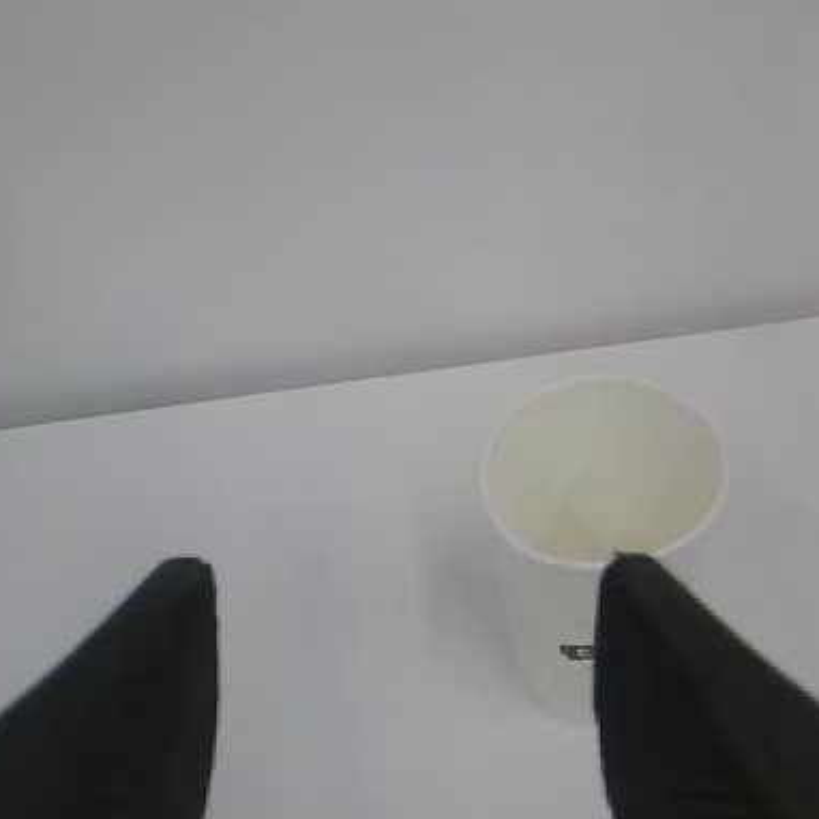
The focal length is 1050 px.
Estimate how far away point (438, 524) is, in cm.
50.3
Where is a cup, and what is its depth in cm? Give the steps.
Location: (603, 468)
Endpoints: (508, 630), (655, 389)
Apparent size = sqrt((655 - 508)^2 + (630 - 389)^2) = 282 px
True size: about 10.5 cm
Depth = focal length * true size / apparent size = 1050 * 10.5 / 282 = 39.1 cm
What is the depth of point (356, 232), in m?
0.54
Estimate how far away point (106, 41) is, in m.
0.46
